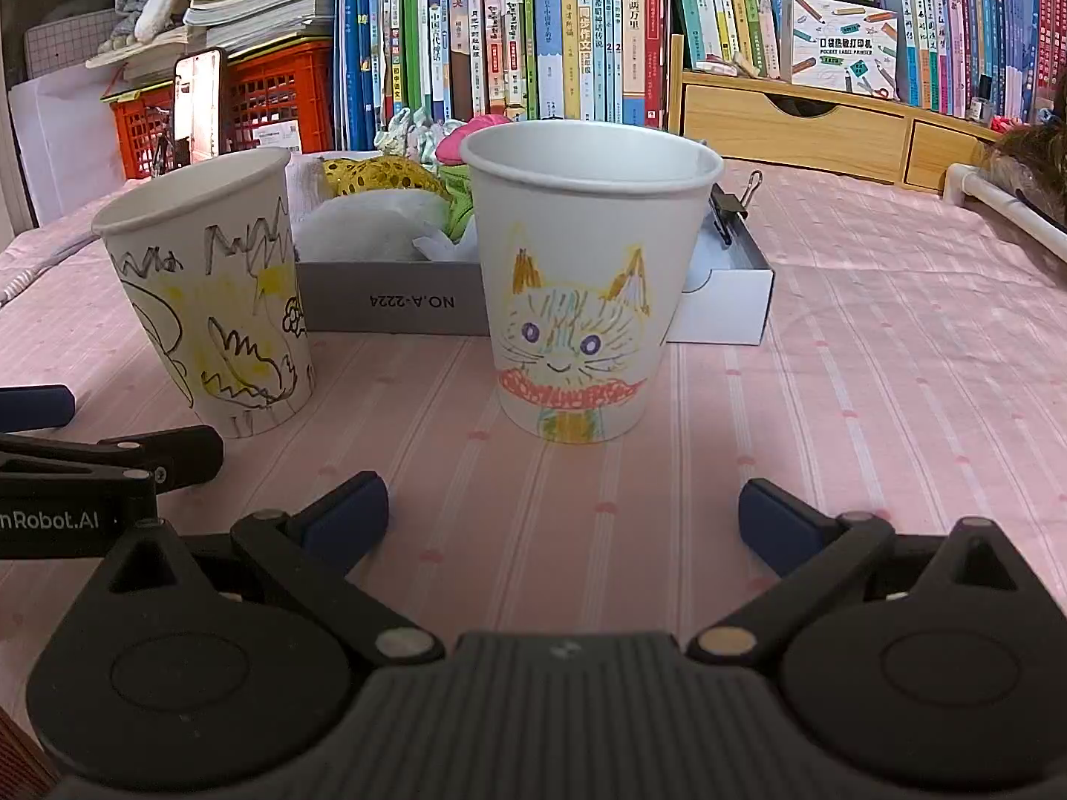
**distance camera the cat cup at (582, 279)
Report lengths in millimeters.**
I'd say 139 mm.

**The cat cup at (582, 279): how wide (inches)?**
It's about 2.3 in across.

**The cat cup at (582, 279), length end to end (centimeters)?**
It comes to about 10.3 cm.

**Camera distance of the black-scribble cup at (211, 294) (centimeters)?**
I'd estimate 14.2 cm.

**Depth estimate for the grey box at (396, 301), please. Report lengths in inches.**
Approximately 8.6 in.

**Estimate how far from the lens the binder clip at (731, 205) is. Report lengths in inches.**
Close to 10.9 in.

